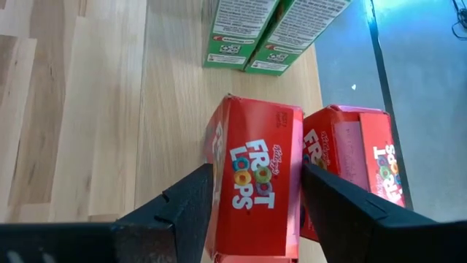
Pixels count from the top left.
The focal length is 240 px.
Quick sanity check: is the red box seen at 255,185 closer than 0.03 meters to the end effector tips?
Yes

